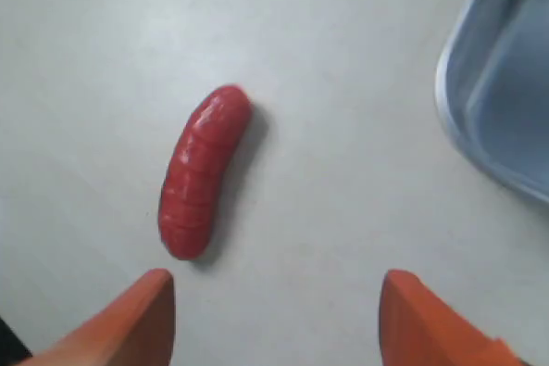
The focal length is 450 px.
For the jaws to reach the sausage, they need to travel 3.8 centimeters to the left, 0.3 centimeters up and 11.8 centimeters forward.
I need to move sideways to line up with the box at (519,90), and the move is 11.2 centimeters to the right.
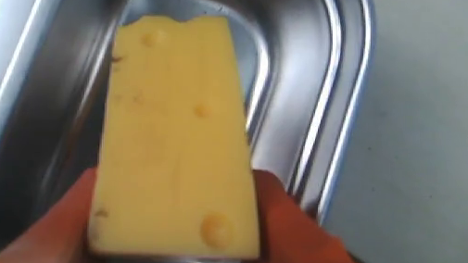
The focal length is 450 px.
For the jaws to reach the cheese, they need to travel 0.1 centimeters to the left, 2.6 centimeters up and 0.7 centimeters back.
